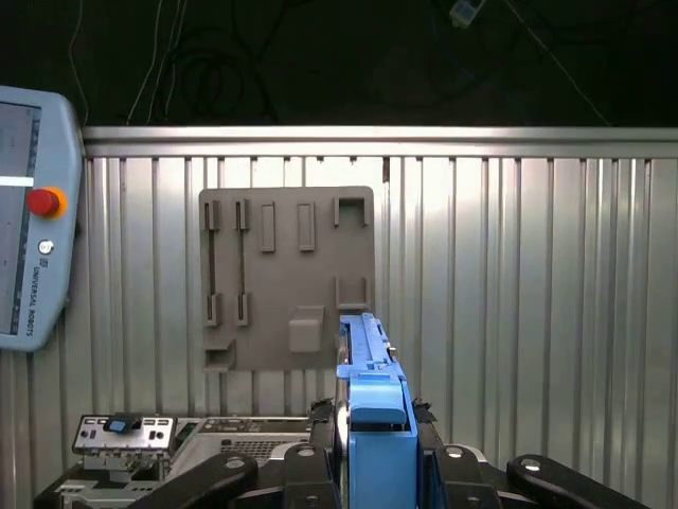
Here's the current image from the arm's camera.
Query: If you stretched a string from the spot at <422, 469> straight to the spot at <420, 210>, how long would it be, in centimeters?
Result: ~41.0 centimeters
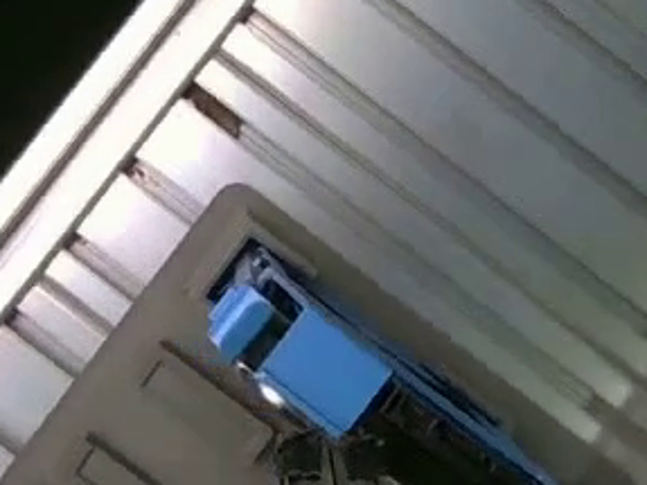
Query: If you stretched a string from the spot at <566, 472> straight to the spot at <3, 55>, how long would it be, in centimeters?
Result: ~98.0 centimeters
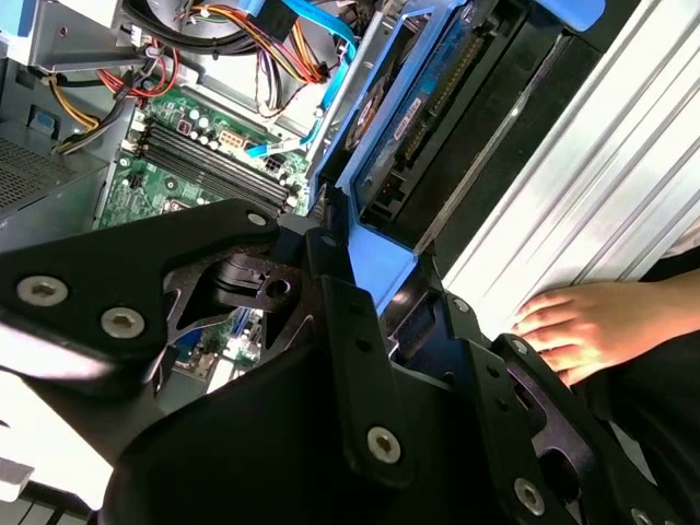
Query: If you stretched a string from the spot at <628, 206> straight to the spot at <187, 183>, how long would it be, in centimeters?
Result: ~42.2 centimeters
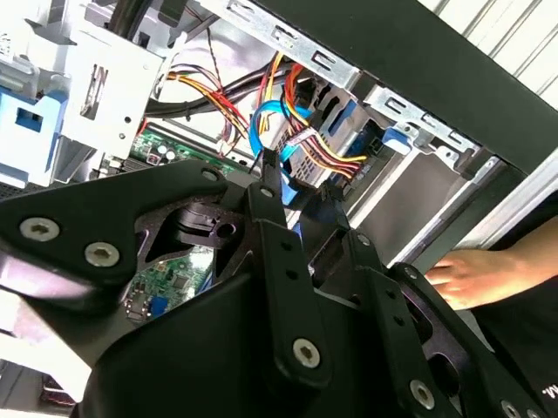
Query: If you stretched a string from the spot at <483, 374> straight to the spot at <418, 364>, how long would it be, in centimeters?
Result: ~2.3 centimeters
